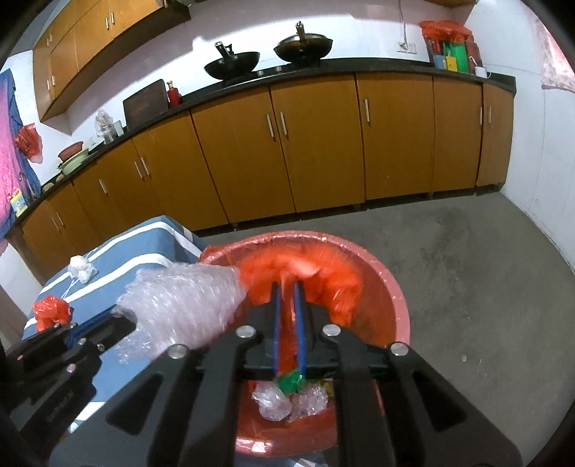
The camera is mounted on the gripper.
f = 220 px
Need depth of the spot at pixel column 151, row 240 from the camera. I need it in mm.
389
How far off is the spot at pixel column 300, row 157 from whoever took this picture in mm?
990
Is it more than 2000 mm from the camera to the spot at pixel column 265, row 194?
Nope.
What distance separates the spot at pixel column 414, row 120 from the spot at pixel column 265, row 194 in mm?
851
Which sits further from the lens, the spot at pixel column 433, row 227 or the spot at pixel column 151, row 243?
spot at pixel column 433, row 227
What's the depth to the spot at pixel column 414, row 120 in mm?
830
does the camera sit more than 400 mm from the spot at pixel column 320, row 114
Yep.
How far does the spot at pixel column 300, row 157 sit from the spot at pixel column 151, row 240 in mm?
785
